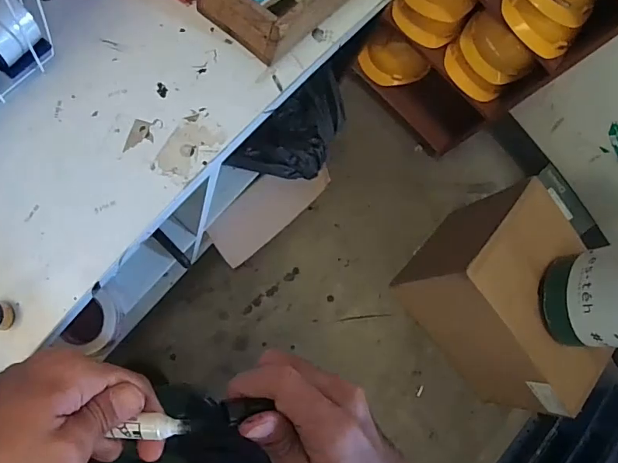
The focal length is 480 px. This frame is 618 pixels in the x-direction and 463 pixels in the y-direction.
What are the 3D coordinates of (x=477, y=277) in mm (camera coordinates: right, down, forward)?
(388, 96, 1043)

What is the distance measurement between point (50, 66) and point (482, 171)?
153.4cm

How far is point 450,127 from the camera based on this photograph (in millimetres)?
1582

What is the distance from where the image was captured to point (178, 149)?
45.7 cm

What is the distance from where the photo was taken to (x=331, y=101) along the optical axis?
0.84 metres

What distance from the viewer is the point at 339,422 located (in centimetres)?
23.3

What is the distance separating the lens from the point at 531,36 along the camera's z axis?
0.95 metres

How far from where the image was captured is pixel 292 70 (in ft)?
1.67

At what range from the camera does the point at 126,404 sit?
219mm

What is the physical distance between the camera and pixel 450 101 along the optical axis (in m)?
1.57

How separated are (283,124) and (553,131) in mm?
1120

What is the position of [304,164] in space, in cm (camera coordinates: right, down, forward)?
(-0.5, -11.6, 83.0)

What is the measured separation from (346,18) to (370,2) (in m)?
0.05

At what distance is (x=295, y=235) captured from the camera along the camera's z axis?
4.765 feet

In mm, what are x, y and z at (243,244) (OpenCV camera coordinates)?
(-137, 28, 995)
